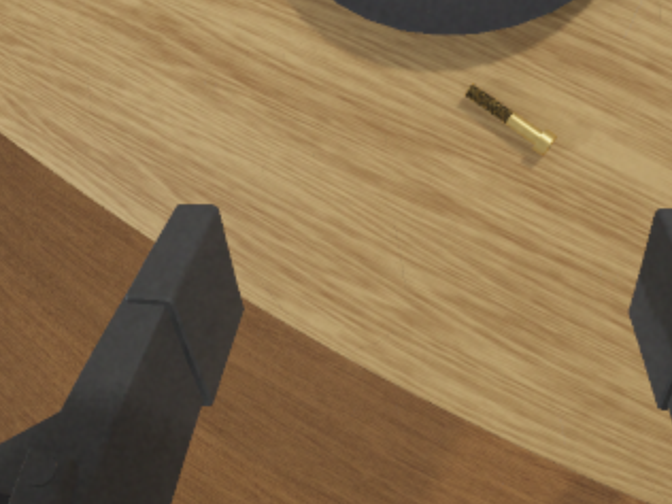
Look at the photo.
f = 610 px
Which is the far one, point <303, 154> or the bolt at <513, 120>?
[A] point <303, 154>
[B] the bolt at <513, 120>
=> A
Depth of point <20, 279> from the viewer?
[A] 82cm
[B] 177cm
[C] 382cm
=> B
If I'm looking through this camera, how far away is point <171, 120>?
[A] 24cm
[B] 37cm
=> B
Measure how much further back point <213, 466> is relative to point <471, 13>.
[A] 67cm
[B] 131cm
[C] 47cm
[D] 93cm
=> B
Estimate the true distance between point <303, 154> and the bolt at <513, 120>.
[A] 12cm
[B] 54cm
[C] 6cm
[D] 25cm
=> A
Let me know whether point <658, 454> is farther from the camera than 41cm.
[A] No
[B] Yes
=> A
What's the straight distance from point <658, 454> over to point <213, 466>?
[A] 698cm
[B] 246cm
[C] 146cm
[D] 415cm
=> C
